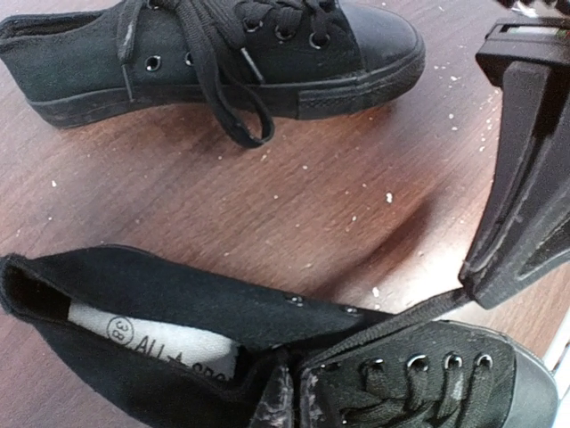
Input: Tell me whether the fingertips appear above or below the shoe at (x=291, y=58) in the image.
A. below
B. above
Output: A.
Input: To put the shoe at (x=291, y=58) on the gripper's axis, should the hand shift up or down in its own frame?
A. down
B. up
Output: B.
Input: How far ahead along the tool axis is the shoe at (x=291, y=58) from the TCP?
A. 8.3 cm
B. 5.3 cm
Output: A.
